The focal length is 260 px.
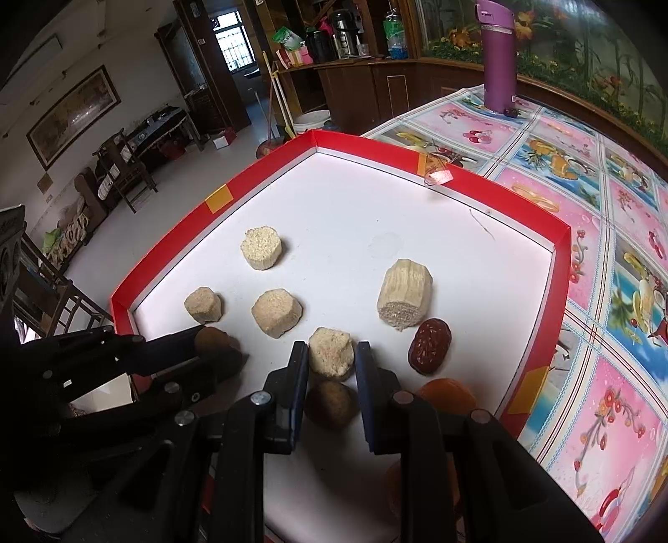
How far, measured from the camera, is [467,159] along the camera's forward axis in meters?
0.228

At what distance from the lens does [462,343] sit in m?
0.123

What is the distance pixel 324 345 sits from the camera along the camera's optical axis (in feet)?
0.393

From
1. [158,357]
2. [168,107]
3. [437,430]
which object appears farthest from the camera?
[168,107]

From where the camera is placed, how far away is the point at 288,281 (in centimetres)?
16.6

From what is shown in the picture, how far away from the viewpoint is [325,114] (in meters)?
1.556

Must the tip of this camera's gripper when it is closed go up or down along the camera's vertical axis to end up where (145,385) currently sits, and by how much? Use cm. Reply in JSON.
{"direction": "down", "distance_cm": 2.6}

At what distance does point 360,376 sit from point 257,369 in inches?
2.56

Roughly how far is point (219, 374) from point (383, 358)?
0.086 meters

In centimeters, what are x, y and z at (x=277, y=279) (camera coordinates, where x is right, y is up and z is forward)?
(-3.6, 0.2, 16.8)

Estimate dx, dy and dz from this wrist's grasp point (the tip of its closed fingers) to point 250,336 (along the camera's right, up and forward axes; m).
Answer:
(-0.050, 0.004, 0.019)

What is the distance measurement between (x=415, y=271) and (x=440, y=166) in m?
0.103

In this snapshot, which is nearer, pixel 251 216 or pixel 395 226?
pixel 395 226

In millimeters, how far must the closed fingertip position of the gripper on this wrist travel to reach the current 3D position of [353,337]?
15

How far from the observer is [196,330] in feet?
0.434

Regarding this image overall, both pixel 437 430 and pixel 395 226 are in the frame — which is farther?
pixel 395 226

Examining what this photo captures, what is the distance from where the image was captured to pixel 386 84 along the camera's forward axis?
1.045 metres

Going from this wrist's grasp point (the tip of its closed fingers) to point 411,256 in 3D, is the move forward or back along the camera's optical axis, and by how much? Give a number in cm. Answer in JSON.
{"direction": "forward", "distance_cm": 3.1}

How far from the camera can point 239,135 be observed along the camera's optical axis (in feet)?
8.985

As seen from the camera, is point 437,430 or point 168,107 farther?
point 168,107

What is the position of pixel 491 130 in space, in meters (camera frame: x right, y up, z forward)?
(0.228, 0.216, 0.264)

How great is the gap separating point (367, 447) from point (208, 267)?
170mm

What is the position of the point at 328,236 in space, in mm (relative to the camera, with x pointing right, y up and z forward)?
(-2, 33, 183)

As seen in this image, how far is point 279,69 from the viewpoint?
1.370 meters

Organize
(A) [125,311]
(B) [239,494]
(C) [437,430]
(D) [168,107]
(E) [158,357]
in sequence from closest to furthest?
(B) [239,494] → (C) [437,430] → (E) [158,357] → (A) [125,311] → (D) [168,107]

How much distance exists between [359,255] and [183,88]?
5024mm

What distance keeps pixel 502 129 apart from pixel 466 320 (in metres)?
0.327
